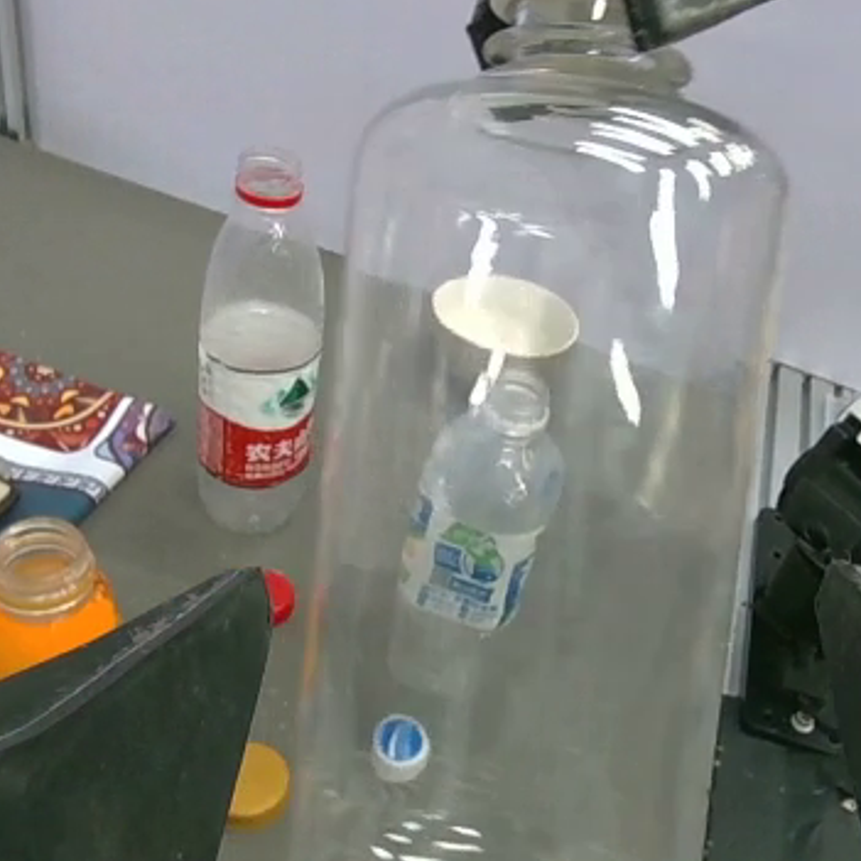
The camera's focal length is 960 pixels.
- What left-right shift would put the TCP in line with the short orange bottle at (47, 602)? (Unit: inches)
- Left: 7.8 inches
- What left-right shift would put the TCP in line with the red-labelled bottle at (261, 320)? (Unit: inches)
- Left: 5.4 inches
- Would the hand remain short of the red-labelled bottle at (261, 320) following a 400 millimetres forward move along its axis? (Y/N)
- N
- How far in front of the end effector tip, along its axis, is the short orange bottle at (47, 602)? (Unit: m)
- Approx. 0.123 metres
